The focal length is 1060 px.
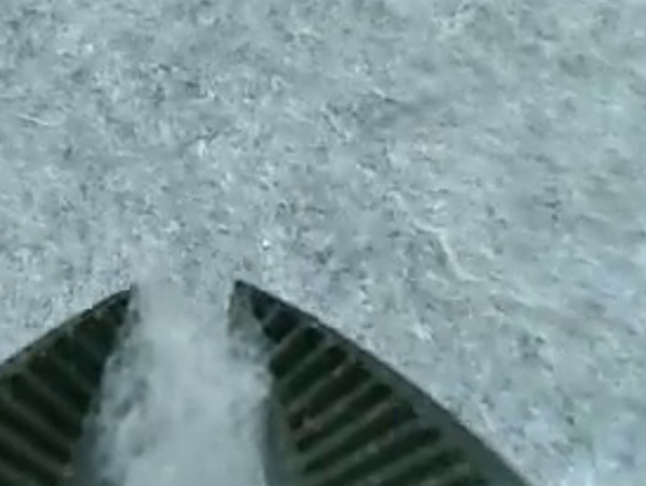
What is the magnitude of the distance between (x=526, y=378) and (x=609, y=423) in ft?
0.04

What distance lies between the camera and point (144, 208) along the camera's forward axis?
0.18 m

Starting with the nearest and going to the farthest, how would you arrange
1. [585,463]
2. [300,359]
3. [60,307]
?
[300,359] → [585,463] → [60,307]

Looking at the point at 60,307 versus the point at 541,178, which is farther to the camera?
the point at 60,307

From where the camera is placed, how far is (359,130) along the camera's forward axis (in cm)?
16.3

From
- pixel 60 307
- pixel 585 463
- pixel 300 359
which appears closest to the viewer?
pixel 300 359

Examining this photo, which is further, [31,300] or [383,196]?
[31,300]

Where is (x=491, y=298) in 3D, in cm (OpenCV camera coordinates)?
(2.3, 0.7, 15.3)

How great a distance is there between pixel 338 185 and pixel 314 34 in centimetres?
2.5

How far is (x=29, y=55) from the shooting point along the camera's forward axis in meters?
0.19

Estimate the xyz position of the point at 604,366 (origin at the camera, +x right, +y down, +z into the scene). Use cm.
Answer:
(3.6, 1.6, 14.6)

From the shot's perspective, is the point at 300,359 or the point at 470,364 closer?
the point at 300,359

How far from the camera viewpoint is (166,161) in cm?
17.5

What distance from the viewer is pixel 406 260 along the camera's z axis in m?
0.16

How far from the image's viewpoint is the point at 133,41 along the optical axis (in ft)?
0.59

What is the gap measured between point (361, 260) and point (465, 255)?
0.051ft

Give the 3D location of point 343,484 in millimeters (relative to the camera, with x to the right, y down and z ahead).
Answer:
(2, 22, 101)

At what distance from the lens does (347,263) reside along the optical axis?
0.16 m

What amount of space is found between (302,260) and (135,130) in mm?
39

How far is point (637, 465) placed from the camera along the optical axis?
0.471 feet

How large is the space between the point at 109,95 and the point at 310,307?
0.05m

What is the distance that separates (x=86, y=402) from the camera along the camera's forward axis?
0.12 m

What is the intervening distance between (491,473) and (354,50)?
8.2 centimetres
